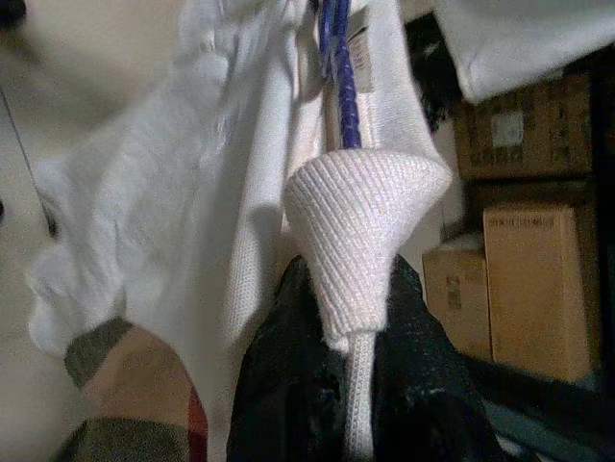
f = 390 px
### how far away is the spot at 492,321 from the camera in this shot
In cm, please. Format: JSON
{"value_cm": 111.2}

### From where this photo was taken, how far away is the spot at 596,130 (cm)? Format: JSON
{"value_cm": 102.5}

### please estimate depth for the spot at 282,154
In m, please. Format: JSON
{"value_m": 0.113}

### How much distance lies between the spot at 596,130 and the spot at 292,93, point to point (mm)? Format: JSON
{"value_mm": 1207}

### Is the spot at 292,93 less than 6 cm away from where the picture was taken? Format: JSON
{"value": false}

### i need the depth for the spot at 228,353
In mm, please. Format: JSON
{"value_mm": 82}

